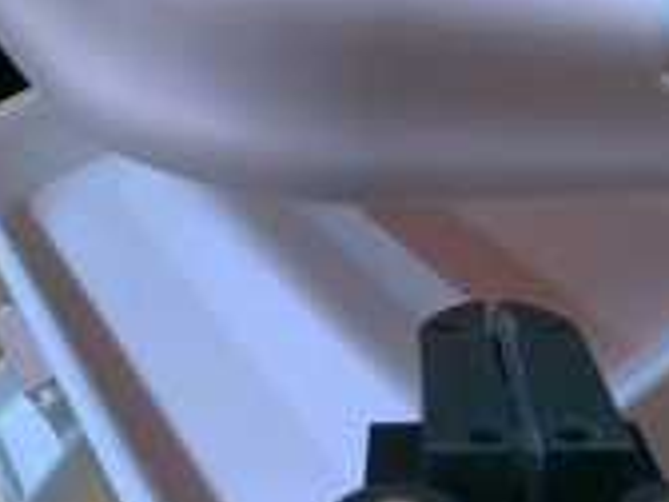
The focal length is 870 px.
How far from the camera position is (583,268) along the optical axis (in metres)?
0.212

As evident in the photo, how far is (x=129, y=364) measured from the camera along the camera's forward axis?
8.99 inches

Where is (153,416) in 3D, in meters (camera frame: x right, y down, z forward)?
(-0.043, 0.040, 0.213)

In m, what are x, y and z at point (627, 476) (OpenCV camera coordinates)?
(0.026, 0.020, 0.074)

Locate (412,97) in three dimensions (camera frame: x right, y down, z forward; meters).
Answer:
(0.008, -0.015, 0.084)

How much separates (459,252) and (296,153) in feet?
0.477

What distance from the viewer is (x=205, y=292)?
0.243 m

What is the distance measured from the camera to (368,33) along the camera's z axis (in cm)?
8.0

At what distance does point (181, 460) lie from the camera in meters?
0.201

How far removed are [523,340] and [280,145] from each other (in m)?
0.034

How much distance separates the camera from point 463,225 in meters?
0.236

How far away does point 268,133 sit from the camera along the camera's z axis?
0.324 ft

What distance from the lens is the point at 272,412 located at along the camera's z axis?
20.6cm

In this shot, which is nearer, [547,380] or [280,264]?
[547,380]

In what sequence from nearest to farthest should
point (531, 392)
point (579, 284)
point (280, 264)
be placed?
point (531, 392) → point (579, 284) → point (280, 264)

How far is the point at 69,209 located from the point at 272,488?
13.7 cm

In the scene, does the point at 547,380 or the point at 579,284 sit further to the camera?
the point at 579,284

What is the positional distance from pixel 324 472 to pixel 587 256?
8.5cm

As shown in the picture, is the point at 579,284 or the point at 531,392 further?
the point at 579,284

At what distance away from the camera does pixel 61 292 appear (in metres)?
0.254

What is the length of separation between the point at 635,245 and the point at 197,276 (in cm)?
11.9

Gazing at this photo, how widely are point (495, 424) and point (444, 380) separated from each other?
10 millimetres

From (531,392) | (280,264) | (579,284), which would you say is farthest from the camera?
(280,264)
